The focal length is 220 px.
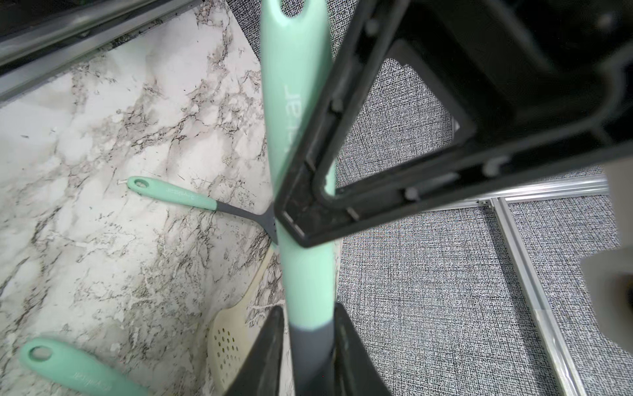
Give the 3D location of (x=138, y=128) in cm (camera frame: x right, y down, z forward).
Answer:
(-20.0, -7.0, 26.1)

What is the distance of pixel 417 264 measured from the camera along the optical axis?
27.30 inches

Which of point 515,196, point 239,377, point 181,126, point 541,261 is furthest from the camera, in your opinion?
point 515,196

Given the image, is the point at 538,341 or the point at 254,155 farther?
the point at 538,341

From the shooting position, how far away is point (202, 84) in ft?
1.160

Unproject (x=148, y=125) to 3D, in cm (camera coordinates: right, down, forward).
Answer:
(-19.6, -7.6, 27.2)

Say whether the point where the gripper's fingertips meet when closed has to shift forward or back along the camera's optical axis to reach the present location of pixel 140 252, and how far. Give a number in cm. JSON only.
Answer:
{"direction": "forward", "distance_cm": 14.9}

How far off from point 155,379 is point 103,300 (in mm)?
102

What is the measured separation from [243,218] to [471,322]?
604 mm

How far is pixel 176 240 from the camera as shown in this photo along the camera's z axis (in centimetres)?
28.1

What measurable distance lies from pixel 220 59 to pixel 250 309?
1.351 ft

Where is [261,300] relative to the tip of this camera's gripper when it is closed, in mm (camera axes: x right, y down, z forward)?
(-86, 131, 303)

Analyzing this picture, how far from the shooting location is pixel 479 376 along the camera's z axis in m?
0.489

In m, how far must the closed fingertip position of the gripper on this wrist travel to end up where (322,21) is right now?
0.097

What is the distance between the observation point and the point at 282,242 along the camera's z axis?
62mm

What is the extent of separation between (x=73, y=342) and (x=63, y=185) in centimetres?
12.8

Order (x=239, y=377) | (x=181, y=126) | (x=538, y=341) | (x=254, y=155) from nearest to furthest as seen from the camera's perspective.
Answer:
(x=239, y=377) → (x=181, y=126) → (x=254, y=155) → (x=538, y=341)

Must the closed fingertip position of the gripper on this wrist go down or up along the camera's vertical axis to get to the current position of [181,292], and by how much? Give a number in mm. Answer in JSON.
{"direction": "down", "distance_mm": 66}

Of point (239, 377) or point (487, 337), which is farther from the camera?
point (487, 337)

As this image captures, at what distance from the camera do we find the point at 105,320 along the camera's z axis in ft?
0.692

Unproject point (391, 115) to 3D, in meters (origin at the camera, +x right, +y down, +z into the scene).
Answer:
(0.228, -0.196, 0.607)

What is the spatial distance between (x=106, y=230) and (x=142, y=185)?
0.180 ft

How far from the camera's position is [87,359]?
0.626ft

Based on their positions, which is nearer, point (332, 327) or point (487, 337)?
point (332, 327)

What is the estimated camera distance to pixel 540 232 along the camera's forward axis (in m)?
0.594

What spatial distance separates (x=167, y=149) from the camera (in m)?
0.288

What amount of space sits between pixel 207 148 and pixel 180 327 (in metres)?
0.230
